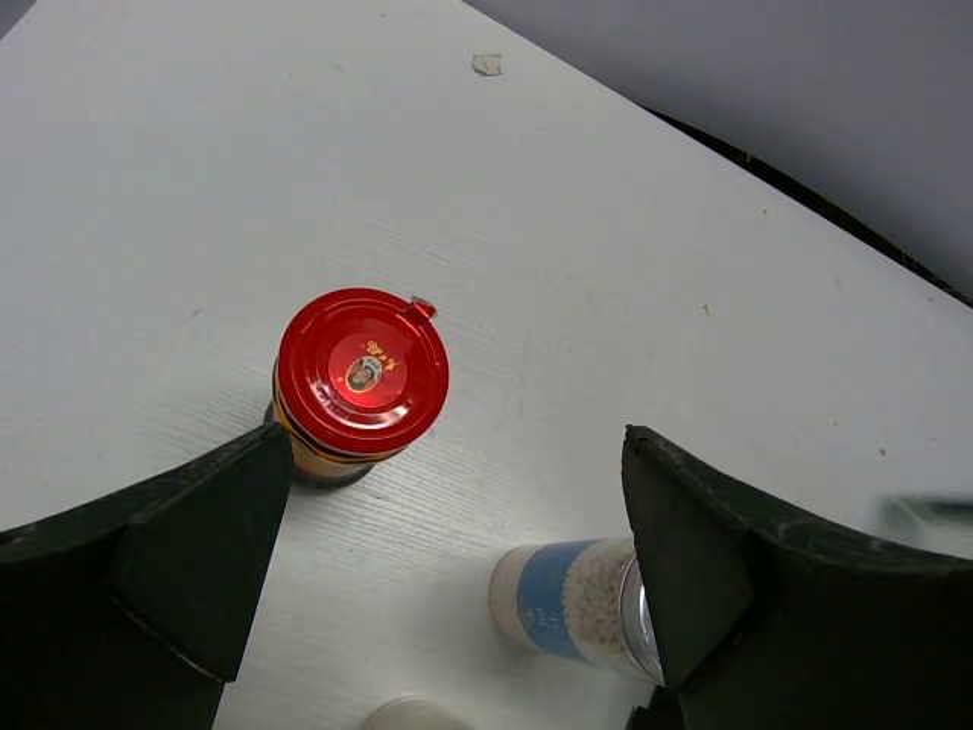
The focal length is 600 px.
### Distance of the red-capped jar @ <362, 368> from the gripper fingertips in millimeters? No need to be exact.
The separation between the fingertips and the red-capped jar @ <362, 368> measures 85 mm.

